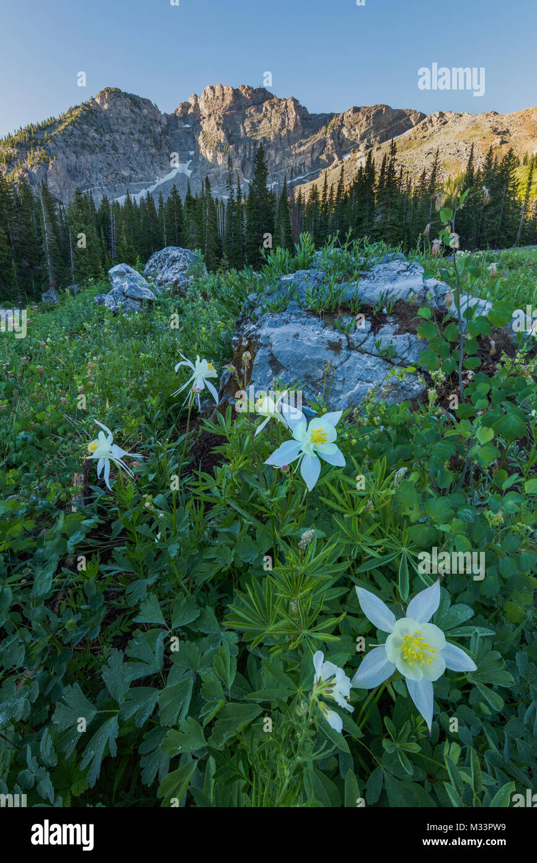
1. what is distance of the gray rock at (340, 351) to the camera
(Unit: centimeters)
245
